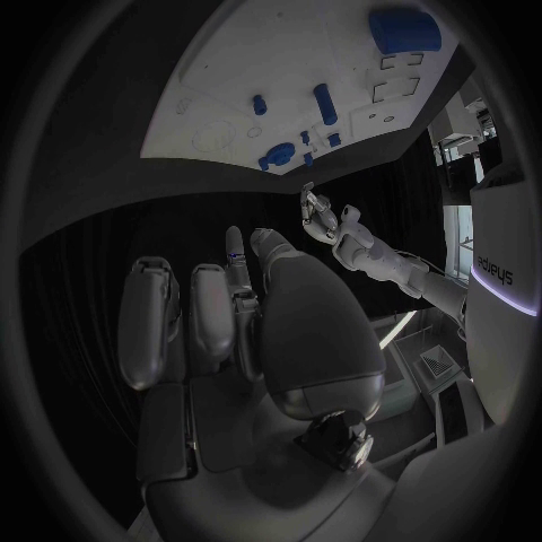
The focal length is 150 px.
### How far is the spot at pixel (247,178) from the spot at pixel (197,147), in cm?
23.4

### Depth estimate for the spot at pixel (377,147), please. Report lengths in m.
0.341

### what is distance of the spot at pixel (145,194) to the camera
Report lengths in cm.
22.5

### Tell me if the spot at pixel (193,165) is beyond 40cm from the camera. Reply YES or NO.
NO.

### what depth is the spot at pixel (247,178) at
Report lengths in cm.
39.6

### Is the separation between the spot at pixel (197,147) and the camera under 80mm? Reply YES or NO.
NO.

